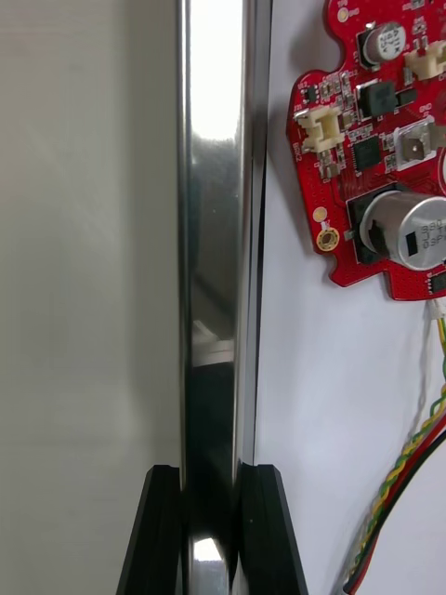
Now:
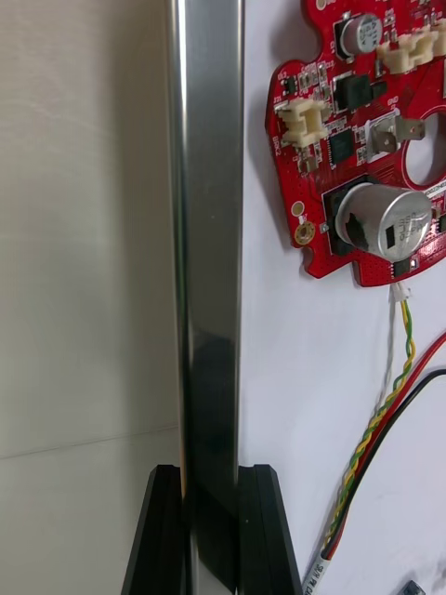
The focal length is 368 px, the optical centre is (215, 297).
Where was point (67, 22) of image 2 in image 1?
out of view
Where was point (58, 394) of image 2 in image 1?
out of view
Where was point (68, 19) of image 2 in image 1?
out of view
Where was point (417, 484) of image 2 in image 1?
out of view
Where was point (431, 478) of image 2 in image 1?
out of view
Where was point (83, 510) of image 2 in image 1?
out of view
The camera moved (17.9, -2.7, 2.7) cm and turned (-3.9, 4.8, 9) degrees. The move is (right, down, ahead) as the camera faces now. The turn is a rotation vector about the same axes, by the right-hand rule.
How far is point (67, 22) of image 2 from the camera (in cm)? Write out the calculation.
In image 1: out of view, so can't triangulate
Depth ≈ 9.2 cm
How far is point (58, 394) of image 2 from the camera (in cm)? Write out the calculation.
In image 1: out of view, so can't triangulate
Depth ≈ 12.1 cm
